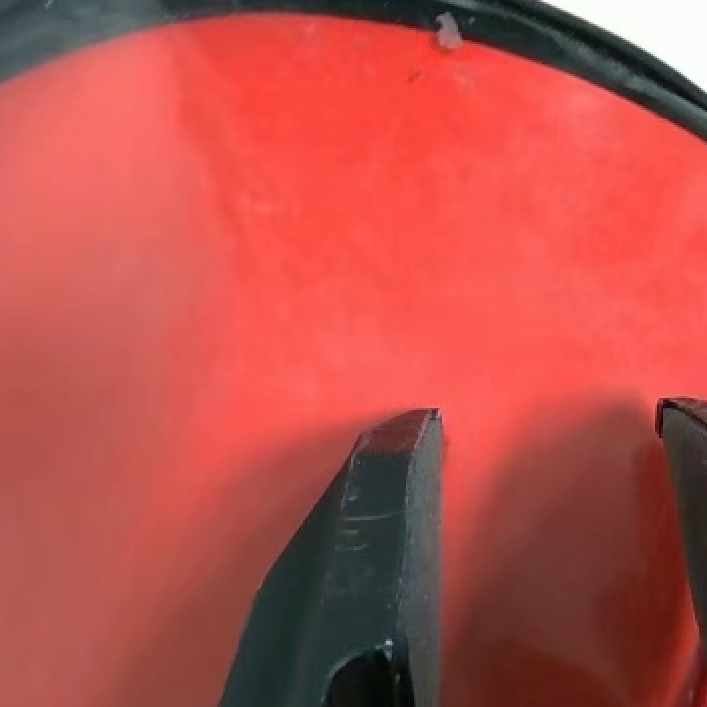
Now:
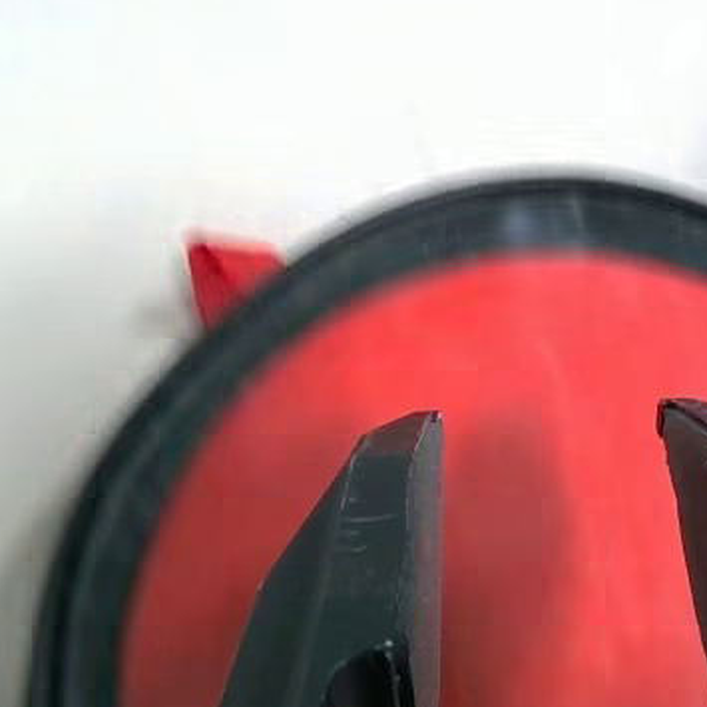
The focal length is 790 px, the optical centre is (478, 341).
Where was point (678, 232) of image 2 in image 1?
moved
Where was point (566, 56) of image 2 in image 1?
out of view
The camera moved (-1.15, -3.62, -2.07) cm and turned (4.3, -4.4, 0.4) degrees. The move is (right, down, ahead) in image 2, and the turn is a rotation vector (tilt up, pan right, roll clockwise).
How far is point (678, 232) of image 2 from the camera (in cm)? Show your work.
Match in image 1: it moved, so can't triangulate
Estimated depth ≈ 15.8 cm
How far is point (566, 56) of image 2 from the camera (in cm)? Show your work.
Match in image 1: out of view, so can't triangulate
Estimated depth ≈ 18.5 cm
